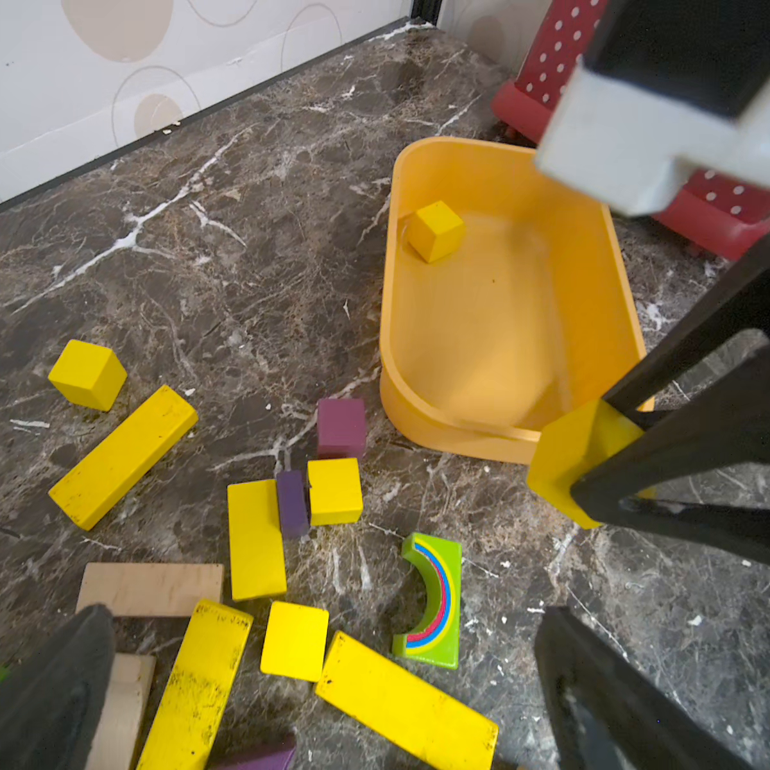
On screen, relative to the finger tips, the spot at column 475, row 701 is lower.
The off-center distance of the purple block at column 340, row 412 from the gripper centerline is 10 mm right.
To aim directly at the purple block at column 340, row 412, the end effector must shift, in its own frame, down.
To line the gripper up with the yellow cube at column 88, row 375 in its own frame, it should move 149 mm left and 31 mm down.
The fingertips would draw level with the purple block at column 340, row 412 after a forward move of 174 mm.
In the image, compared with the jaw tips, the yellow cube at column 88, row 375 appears higher.
